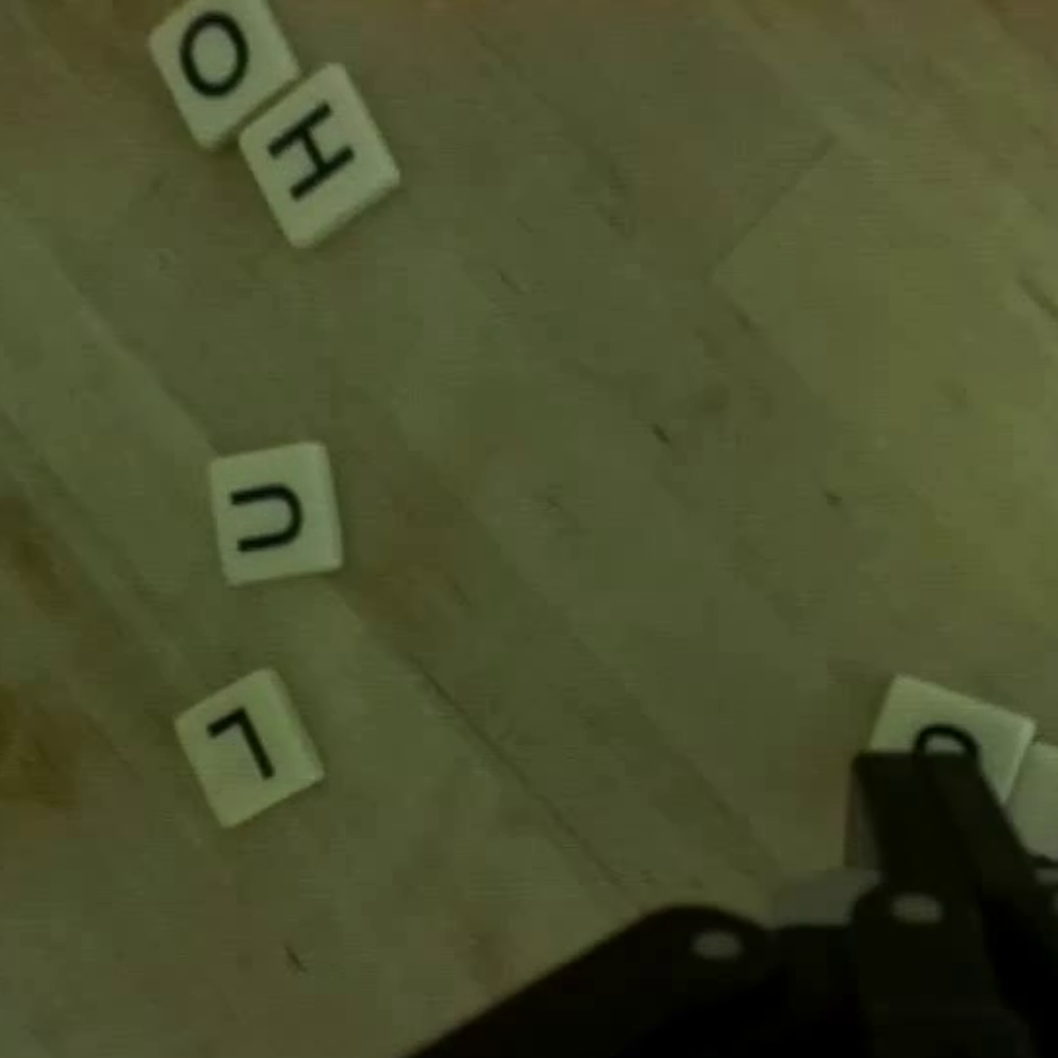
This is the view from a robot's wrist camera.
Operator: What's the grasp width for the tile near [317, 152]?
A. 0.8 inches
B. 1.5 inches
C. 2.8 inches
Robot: A
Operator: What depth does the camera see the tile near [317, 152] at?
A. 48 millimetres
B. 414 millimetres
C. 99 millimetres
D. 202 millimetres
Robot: D
